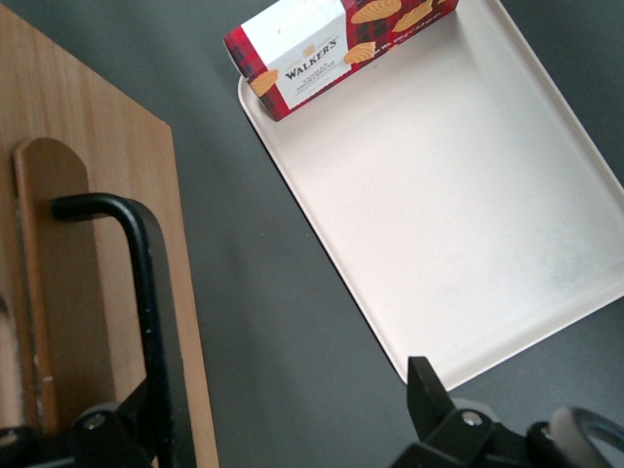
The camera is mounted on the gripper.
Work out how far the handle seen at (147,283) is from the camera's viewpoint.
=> 11.8 cm
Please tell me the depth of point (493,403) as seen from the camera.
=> 36.5 cm
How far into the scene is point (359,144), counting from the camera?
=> 38.0 cm
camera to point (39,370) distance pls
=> 11.5 cm
